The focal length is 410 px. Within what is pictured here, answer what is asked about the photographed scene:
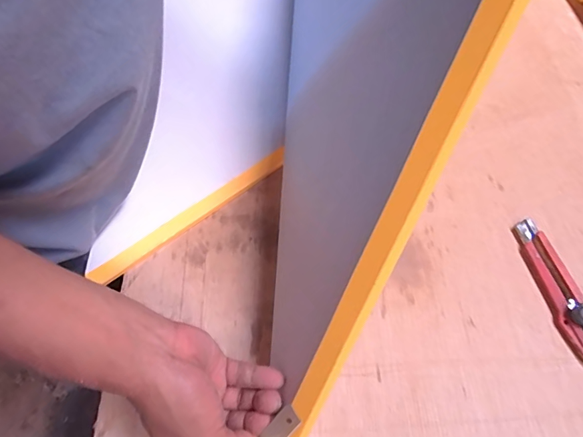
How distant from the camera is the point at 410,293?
1.402 feet

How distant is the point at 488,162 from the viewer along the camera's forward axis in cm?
51.3

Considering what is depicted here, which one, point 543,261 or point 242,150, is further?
point 242,150

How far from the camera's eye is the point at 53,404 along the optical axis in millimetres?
1124

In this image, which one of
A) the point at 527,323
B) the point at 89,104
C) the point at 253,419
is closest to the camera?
the point at 89,104

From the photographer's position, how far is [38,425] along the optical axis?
1.10 metres

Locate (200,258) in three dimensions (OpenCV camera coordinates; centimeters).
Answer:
(-10.3, 4.5, 45.3)

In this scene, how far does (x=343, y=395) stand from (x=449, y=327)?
12.6 centimetres

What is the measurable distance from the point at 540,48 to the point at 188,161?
560 mm

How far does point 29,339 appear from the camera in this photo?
0.25 metres

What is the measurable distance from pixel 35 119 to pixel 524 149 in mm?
534

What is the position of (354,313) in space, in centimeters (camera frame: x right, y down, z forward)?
(4.2, 6.3, 27.3)

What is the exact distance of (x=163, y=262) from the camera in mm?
452

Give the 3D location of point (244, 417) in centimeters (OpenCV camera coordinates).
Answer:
(-3.8, 16.0, 32.6)

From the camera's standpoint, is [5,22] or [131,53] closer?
[5,22]

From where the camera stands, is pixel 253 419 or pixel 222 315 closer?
pixel 253 419

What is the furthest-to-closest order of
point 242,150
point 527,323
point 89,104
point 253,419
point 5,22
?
point 242,150 → point 527,323 → point 253,419 → point 89,104 → point 5,22

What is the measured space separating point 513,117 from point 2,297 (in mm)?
606

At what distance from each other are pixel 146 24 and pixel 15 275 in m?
0.19

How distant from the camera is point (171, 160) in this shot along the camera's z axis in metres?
0.56

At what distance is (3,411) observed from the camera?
1124 mm

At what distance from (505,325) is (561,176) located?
221 millimetres

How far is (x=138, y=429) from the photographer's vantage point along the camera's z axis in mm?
360
